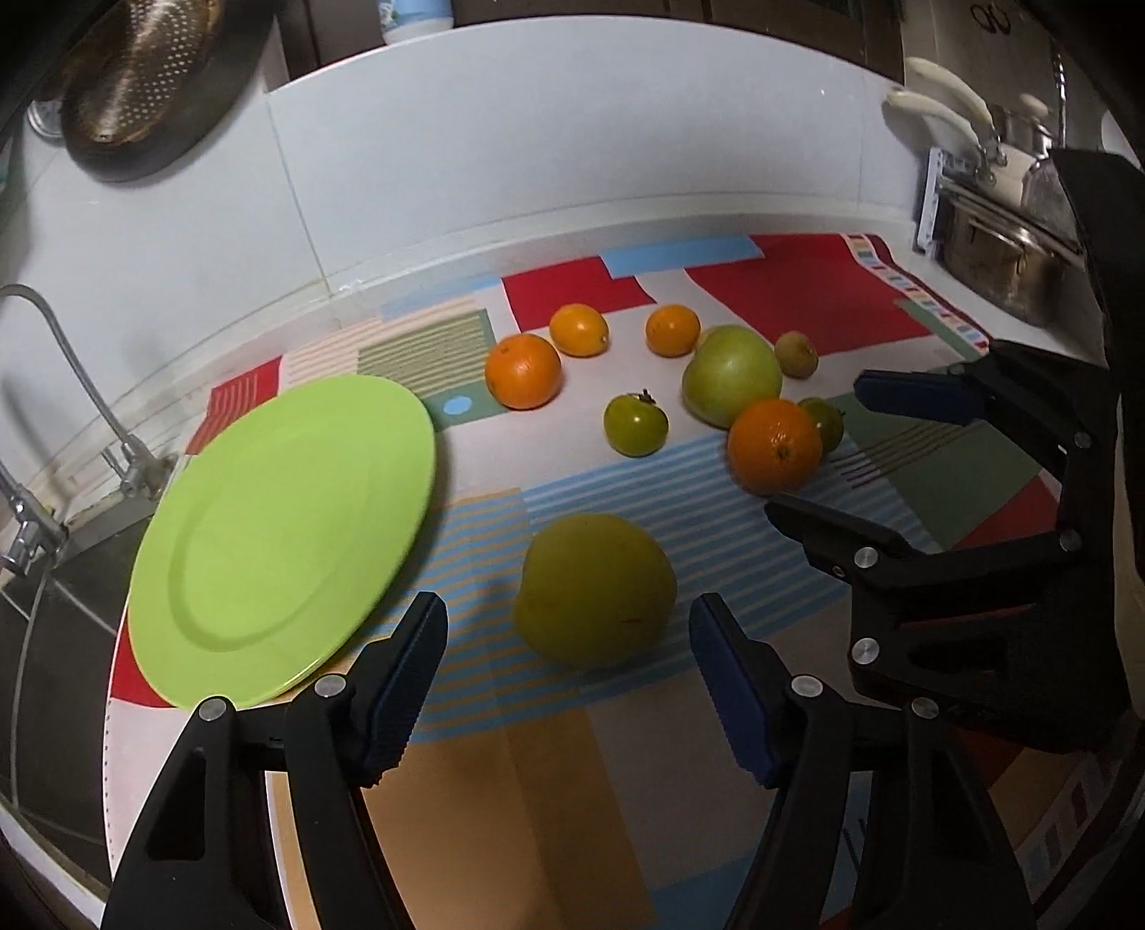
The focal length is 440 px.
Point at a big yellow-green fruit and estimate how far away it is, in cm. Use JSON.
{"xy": [594, 601], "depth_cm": 11.5}
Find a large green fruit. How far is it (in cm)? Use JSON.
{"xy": [733, 369], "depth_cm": 17.8}
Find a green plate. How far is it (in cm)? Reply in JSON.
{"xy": [272, 547], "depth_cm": 18.9}
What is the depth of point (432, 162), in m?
0.269
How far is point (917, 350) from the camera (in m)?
0.244
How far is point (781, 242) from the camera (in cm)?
35.2
